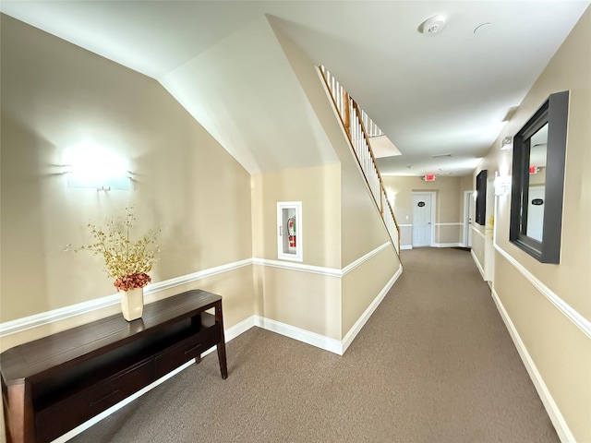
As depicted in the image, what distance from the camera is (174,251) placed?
229 centimetres

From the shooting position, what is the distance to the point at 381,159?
549cm

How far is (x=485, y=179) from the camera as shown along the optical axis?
16.8 ft

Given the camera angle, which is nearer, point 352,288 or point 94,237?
point 94,237

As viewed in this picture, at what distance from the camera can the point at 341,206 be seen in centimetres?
249

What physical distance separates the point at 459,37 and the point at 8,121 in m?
2.83

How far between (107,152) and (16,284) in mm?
1011

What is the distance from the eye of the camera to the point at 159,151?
7.10 ft

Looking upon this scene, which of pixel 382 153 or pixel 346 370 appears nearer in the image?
pixel 346 370

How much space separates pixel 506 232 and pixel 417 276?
242cm

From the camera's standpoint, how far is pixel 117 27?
1.50 metres

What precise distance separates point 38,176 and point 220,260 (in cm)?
160

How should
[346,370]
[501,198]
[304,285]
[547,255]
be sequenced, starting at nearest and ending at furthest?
[547,255], [346,370], [304,285], [501,198]

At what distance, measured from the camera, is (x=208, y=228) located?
8.46ft

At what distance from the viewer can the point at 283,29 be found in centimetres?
154

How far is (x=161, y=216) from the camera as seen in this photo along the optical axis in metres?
2.18

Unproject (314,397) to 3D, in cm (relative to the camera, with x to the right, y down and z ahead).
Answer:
(16, 144, 199)

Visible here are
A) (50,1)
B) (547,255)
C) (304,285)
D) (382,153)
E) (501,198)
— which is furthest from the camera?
(382,153)

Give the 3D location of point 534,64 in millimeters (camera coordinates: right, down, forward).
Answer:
(1893, -1248, 1925)

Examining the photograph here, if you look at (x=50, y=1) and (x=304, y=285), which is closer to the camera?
(x=50, y=1)

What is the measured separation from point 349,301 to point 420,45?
2405 mm

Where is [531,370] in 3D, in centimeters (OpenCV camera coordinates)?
(208, 132, 214)

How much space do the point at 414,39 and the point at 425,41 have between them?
0.10m
